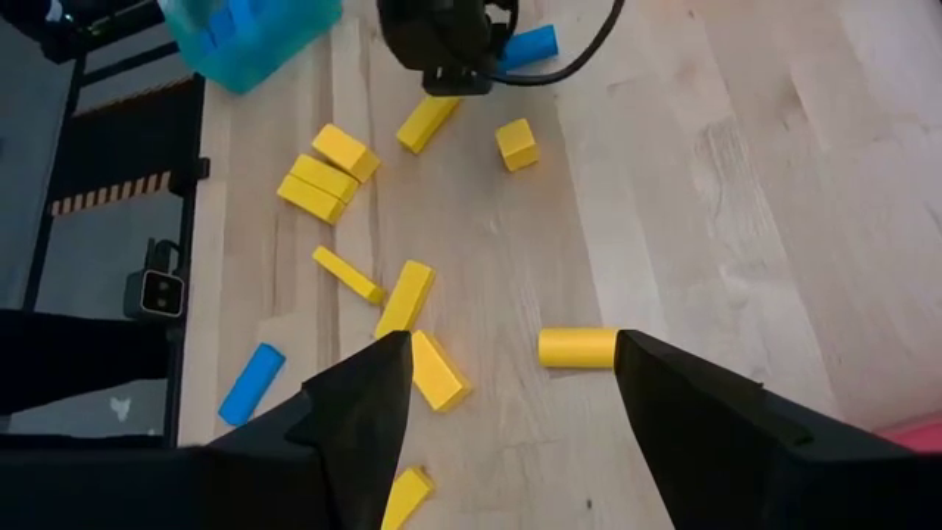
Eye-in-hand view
Poking the blue block near column 267, row 361 so it moves away from the image's vertical centre line: right or left side? Right.
If the left and right halves of the photo were swapped, would the blue block near column 267, row 361 end up in the left half? No.
